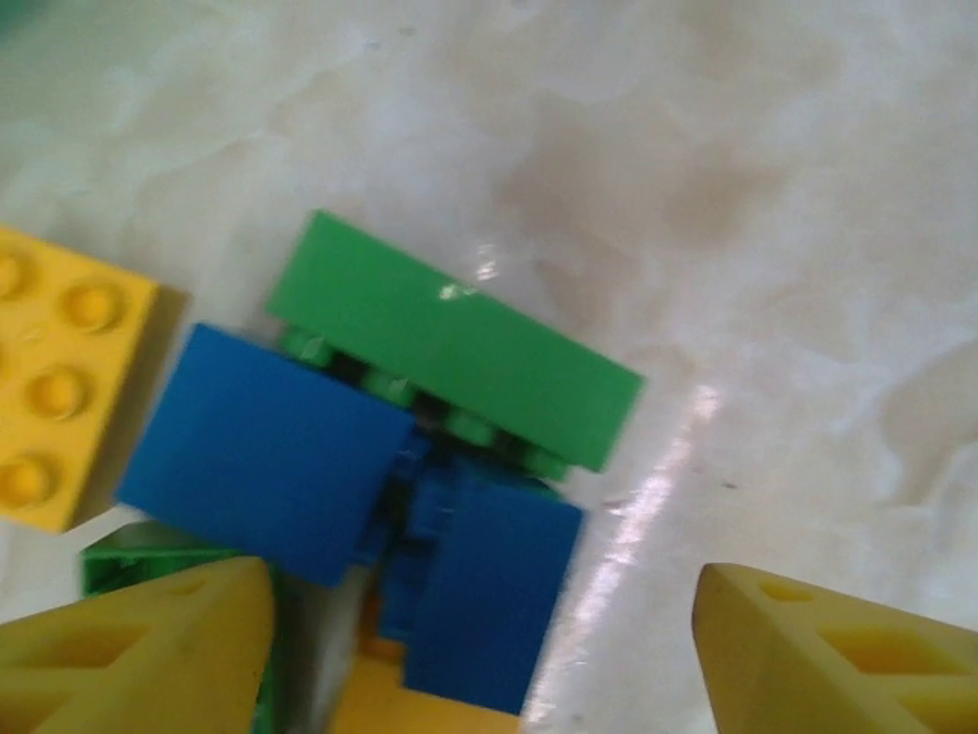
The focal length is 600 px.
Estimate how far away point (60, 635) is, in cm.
6.9
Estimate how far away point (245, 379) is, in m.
0.096
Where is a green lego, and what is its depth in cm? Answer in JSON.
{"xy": [144, 551], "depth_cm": 10.1}
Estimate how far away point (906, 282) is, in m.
0.147
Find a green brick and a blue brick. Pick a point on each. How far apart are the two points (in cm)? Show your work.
Green brick: at (382, 306), depth ≈ 9.9 cm
Blue brick: at (263, 457), depth ≈ 9.7 cm
Difference across the image ≈ 3.1 cm
Depth difference = 9.9 - 9.7 = 0.2 cm
Straight-line distance = √(difference across the image² + depth difference²) = √(3.1² + 0.2²) = 3.1 cm
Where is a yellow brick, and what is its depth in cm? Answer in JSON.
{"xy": [77, 312], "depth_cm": 10.3}
